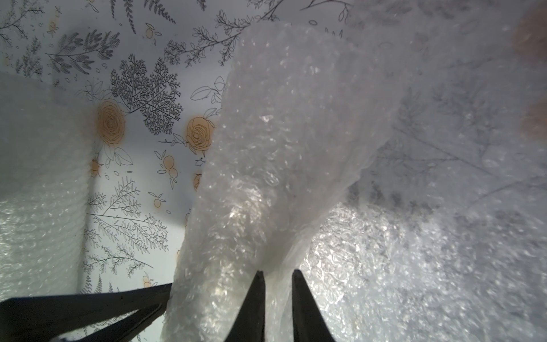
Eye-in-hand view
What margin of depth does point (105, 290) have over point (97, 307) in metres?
0.125
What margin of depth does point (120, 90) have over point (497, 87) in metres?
0.081
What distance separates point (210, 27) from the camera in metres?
0.147
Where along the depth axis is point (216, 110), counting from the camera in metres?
0.154
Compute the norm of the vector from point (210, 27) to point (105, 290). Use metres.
0.300
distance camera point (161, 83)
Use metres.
0.167
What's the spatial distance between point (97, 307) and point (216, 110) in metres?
0.138
